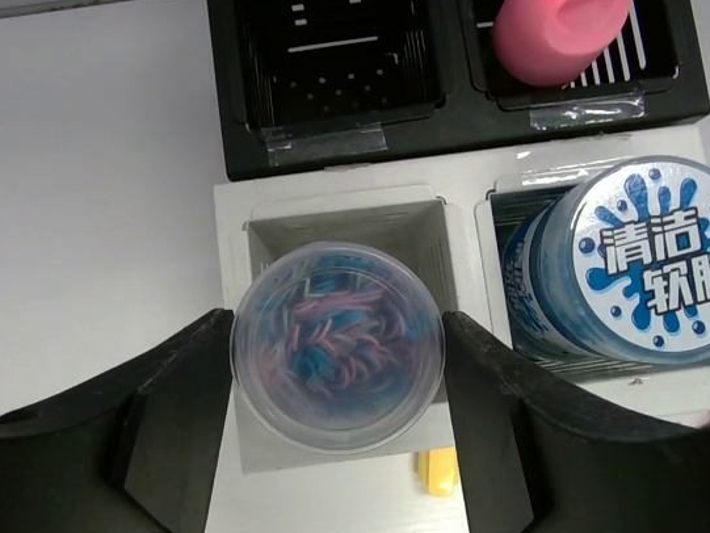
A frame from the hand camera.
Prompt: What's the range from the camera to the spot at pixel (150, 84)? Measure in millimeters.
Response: 332 millimeters

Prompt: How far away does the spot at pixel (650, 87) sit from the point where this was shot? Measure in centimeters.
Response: 19.3 centimeters

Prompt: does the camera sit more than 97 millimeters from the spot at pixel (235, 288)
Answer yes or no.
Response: yes

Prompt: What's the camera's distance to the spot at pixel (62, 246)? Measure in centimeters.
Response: 32.1 centimeters

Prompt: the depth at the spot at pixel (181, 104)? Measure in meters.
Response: 0.330 meters

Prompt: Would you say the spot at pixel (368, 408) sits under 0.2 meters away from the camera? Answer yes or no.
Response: yes

